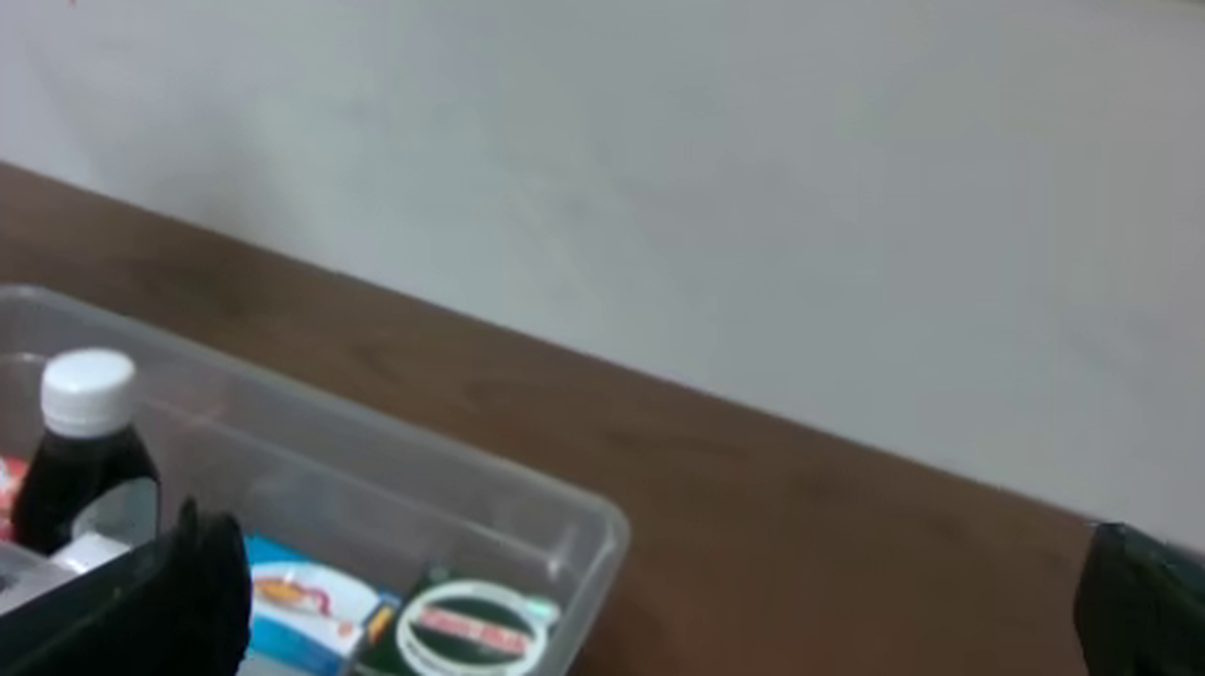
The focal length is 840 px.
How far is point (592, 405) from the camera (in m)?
0.62
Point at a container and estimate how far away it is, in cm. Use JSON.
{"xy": [338, 480], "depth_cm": 37.1}
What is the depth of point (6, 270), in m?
0.61
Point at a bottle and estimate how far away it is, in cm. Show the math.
Pixel: (89, 490)
Endpoints: (86, 350), (86, 529)
Size in the image = 529 - 350 = 179 px
Physical size ≈ 7.1 cm
Depth = focal length × physical size / size in the image = 840 × 7.1 / 179 = 33.3 cm
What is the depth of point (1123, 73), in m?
0.53
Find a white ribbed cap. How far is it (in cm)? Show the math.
Pixel: (89, 379)
Endpoints: (88, 350), (88, 436)
Size in the image = 436 - 350 = 86 px
Physical size ≈ 3.3 cm
Depth = focal length × physical size / size in the image = 840 × 3.3 / 86 = 32.2 cm
